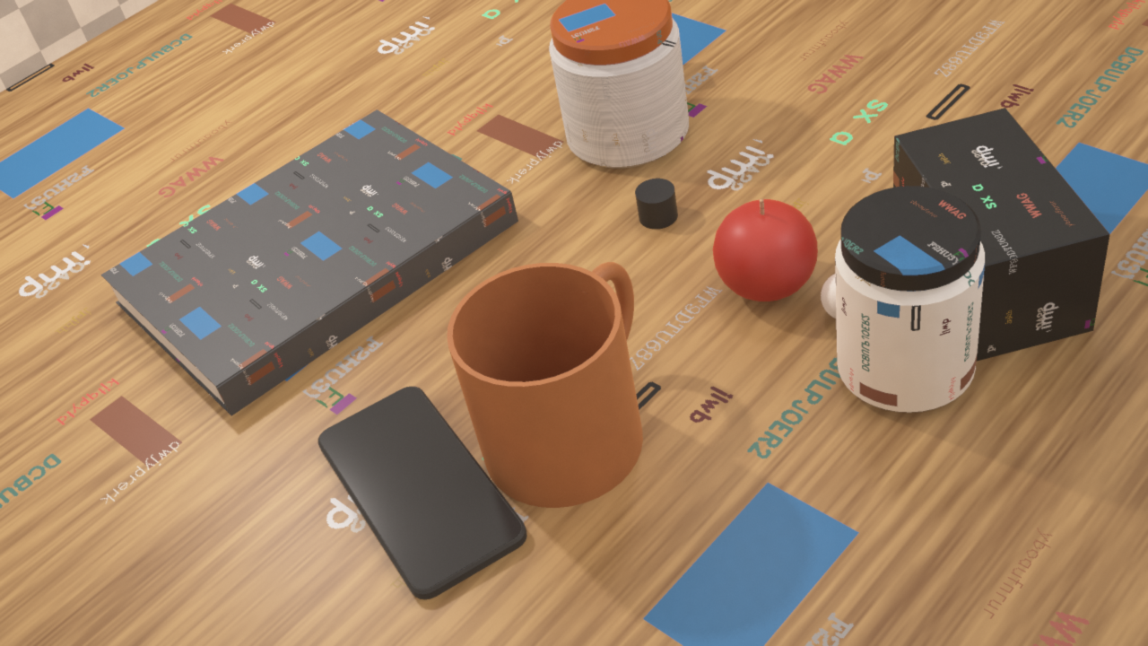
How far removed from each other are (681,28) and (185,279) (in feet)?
1.427

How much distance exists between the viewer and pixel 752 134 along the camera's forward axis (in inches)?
35.91

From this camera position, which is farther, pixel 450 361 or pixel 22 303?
pixel 22 303

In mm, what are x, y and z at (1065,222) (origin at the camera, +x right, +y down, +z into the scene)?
(263, -54, 692)

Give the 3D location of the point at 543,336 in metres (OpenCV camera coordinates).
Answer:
(-0.018, 0.008, 0.732)

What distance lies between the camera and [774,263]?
749mm

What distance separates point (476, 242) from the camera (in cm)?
86.4

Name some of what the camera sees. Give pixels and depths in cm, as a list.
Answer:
- cylinder (656, 204): 83.9 cm
- book (308, 256): 84.8 cm

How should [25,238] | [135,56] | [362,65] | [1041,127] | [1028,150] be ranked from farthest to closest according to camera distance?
[135,56], [362,65], [25,238], [1041,127], [1028,150]

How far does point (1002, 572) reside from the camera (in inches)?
24.75

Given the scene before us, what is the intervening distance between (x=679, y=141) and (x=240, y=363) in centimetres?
33.8

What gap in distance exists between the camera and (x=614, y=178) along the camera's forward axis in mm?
899

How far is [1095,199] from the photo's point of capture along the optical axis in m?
0.809

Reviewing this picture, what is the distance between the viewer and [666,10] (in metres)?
0.857

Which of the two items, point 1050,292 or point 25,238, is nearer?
point 1050,292

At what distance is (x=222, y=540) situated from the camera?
28.32 inches

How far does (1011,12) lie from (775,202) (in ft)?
1.089

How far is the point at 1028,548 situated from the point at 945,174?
219mm
